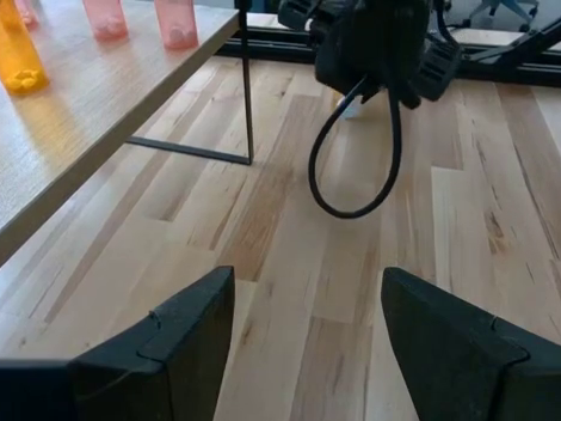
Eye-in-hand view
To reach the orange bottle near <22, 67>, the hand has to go left.
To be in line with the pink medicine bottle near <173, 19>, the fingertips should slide seventy-seven millimetres left.
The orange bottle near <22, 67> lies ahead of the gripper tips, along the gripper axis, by one hundred twenty-six millimetres.
